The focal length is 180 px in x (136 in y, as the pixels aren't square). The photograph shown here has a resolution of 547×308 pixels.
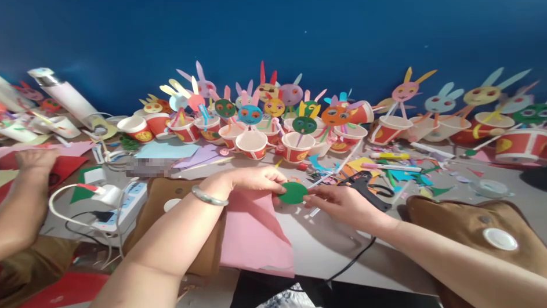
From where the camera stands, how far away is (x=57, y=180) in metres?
0.392

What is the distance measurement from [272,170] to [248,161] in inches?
6.67

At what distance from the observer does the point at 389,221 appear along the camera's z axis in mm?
260

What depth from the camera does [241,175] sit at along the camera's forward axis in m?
0.298

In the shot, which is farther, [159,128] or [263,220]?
[159,128]

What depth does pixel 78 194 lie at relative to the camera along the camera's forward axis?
0.374m

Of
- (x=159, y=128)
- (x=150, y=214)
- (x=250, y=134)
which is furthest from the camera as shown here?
(x=159, y=128)

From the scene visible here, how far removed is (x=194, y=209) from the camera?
0.256 metres

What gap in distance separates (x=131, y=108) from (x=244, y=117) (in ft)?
1.793

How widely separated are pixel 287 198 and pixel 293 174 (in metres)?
0.123

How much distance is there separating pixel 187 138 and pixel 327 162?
39.7 cm

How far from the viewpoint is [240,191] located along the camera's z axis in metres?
0.371

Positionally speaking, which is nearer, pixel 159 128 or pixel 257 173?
pixel 257 173

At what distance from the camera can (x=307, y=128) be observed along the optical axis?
0.416 metres

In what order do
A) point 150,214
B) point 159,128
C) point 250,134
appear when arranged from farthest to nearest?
point 159,128
point 250,134
point 150,214

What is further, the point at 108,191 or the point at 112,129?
the point at 112,129

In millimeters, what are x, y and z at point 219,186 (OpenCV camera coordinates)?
(-86, 69, 284)

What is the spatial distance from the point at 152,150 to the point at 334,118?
476mm

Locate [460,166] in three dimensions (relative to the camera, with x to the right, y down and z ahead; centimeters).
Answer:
(44.6, 4.4, 50.8)

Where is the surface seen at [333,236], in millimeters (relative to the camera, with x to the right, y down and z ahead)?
(107, 196, 336)

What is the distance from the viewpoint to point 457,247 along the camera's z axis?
0.775 feet

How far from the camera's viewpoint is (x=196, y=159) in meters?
0.464

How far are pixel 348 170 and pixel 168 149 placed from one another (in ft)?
1.570
